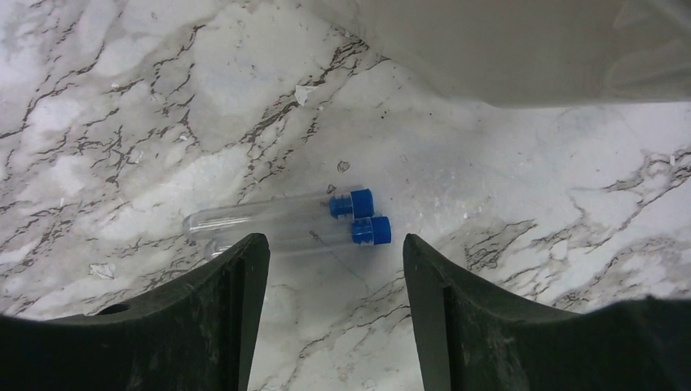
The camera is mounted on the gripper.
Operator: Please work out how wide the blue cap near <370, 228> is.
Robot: That'd be about 1.2cm.
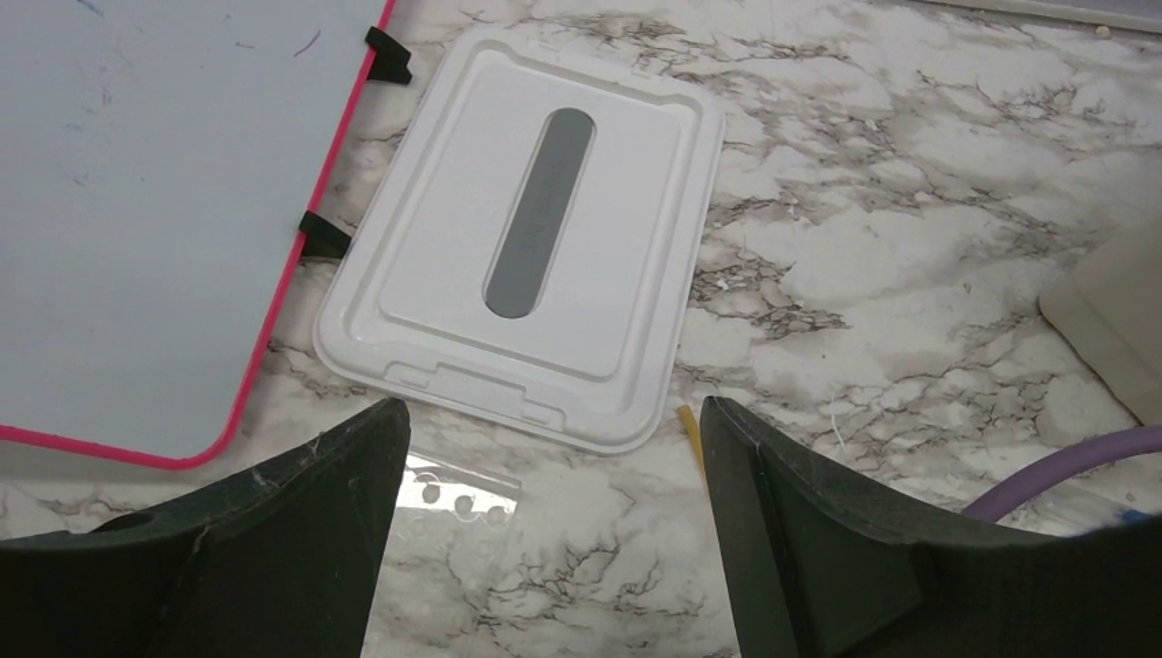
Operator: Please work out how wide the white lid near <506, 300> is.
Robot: That'd be about 21.0cm.
